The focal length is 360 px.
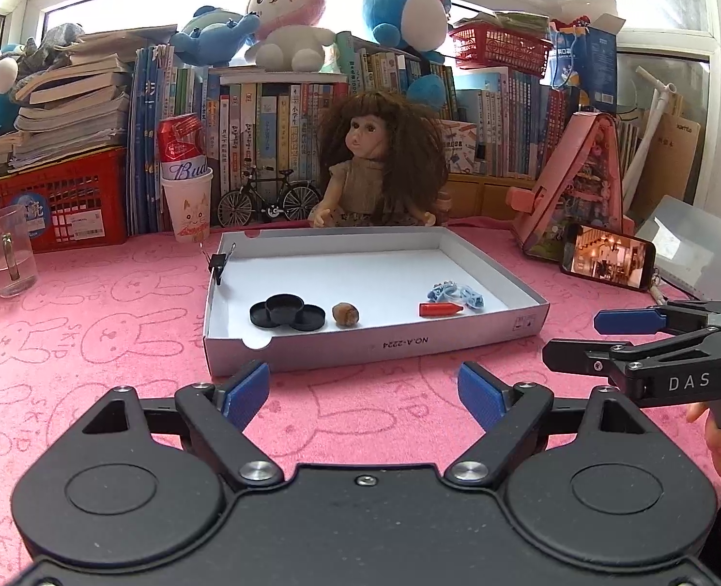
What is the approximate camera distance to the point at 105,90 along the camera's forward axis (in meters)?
0.36

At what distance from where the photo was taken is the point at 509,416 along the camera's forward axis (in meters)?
0.08

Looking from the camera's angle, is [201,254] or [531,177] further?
[531,177]

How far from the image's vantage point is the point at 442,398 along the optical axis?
245 mm

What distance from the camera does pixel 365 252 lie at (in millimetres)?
475

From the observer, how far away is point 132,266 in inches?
15.73

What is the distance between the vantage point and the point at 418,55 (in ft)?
1.84

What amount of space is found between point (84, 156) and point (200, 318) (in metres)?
0.34

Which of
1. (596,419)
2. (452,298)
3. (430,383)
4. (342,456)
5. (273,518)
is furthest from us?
(452,298)

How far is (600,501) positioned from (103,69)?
615 millimetres

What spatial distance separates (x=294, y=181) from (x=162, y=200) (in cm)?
21.8

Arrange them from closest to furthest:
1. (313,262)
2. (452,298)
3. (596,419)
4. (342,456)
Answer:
(596,419) → (342,456) → (452,298) → (313,262)

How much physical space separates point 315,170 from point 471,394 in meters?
0.52

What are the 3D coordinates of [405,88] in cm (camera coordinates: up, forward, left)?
(37.1, 58.1, -8.0)

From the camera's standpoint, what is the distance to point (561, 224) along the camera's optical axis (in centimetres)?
48.6

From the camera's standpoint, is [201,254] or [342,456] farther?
[201,254]

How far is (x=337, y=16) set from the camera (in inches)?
22.67

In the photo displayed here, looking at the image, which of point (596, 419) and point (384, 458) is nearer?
point (596, 419)

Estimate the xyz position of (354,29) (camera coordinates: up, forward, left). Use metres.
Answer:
(0.493, 0.548, 0.013)

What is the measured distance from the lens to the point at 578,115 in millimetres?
453

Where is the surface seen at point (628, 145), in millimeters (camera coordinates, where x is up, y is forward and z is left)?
(347, 634, -643)

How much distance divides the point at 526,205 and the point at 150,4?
2.766 feet

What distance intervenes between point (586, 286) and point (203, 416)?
1.670ft
